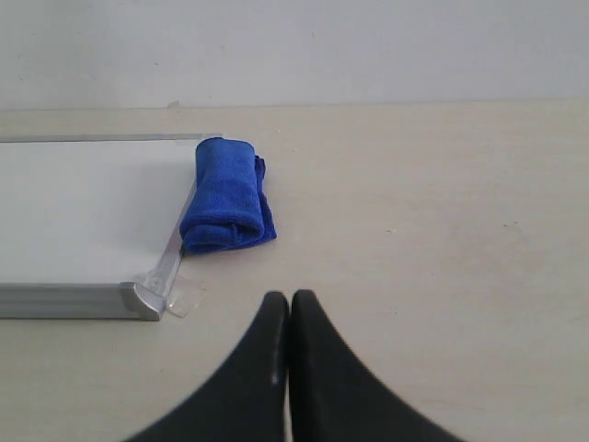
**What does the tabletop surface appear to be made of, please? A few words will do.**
Light wood or wood-effect laminate

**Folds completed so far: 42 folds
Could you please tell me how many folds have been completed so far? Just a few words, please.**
42 folds

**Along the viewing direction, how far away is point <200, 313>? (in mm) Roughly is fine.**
344 mm, roughly.

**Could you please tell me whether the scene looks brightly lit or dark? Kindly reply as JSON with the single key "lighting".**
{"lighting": "bright"}

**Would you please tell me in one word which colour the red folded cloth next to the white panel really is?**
Blue

